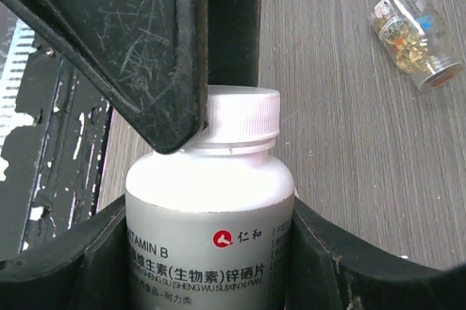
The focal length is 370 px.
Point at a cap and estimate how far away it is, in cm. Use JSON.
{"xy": [243, 113], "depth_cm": 9.3}
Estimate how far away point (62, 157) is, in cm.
35.9
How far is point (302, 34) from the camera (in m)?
0.38
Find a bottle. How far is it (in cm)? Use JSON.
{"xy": [210, 204], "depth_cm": 9.0}
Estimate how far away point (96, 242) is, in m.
0.09
